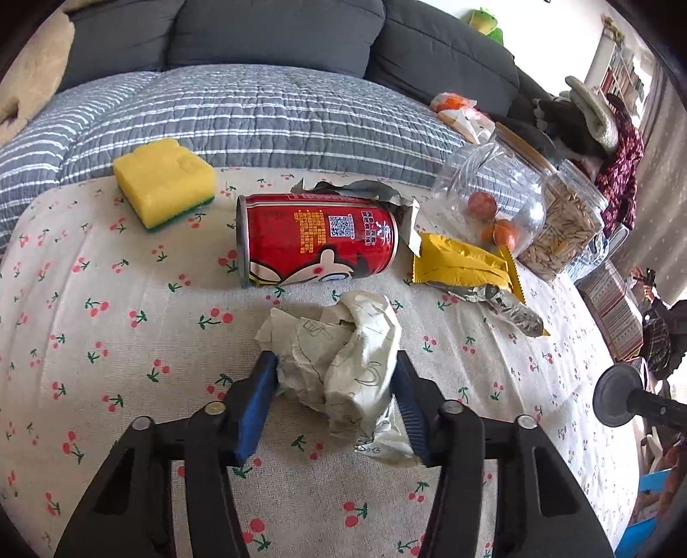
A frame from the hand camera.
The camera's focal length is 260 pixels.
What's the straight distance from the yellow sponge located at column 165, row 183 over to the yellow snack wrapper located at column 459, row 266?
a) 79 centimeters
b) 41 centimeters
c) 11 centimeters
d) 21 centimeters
d) 21 centimeters
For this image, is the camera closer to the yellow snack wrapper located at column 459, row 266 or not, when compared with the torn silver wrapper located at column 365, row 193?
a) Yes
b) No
b) No
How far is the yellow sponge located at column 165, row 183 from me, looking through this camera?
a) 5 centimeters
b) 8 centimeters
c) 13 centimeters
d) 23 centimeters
c) 13 centimeters
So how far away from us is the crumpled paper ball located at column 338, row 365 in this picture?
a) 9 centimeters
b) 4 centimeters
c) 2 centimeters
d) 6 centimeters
a) 9 centimeters
